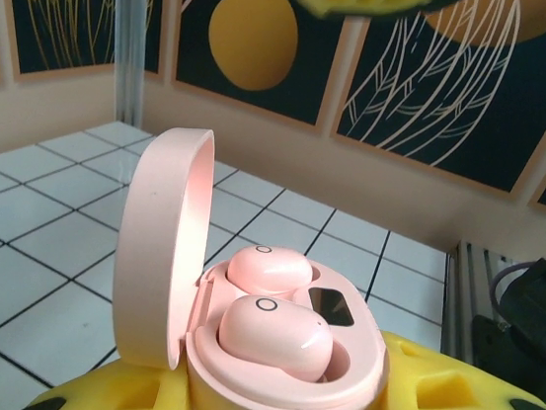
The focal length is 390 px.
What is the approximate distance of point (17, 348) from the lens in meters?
0.34

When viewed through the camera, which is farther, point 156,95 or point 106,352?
point 156,95

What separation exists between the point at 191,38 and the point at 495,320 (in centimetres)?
70.3

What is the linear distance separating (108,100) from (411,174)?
2.047 feet

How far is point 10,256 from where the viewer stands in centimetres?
43.4

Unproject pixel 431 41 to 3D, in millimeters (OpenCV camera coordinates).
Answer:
(247, -253, 608)

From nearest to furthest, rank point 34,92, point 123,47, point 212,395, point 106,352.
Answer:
1. point 212,395
2. point 106,352
3. point 34,92
4. point 123,47

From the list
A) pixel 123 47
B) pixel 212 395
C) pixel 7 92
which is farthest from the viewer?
pixel 123 47

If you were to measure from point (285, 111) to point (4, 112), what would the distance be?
1.534 feet

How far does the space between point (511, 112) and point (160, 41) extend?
0.65 metres

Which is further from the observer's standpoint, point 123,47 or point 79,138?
point 123,47

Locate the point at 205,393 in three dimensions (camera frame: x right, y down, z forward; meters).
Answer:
(-0.011, 0.031, 0.064)

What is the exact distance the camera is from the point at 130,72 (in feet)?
2.67

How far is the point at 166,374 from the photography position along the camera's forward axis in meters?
0.07

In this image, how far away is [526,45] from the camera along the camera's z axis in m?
0.56

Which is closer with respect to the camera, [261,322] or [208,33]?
[261,322]

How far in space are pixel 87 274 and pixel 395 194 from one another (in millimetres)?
526

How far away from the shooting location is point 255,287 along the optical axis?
3.60 inches

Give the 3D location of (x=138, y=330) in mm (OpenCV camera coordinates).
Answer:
(-21, 20, 62)

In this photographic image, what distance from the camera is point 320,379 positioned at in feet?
0.23

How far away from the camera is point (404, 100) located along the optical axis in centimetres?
65.5

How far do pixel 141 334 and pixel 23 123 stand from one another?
0.73 meters

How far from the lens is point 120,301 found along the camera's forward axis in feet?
0.20
